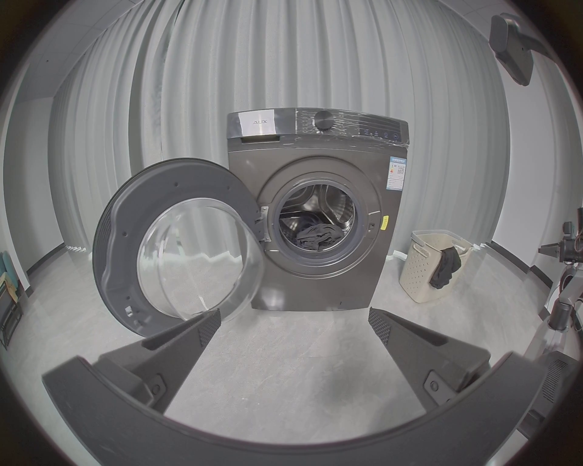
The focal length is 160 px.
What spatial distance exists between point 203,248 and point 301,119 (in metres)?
0.437

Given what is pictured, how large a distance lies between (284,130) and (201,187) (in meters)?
0.281

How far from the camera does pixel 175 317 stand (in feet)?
0.936

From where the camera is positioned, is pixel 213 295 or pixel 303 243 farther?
pixel 303 243

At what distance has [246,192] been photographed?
410 millimetres

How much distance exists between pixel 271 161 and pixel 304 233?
36.3 centimetres

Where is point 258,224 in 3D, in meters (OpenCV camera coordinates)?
(-0.100, -0.025, 0.483)

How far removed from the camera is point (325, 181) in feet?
1.547

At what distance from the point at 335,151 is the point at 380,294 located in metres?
0.810

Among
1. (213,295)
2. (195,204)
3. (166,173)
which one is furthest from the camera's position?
(213,295)

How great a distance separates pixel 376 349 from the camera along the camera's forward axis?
20.13 inches

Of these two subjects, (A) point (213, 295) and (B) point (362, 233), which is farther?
(B) point (362, 233)

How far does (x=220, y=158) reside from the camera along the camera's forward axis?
35.29 inches

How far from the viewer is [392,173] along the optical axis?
443 millimetres

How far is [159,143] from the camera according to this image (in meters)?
0.776

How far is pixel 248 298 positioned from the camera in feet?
1.273

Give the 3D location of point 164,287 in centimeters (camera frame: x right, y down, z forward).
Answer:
(-26.4, 11.5, 26.3)
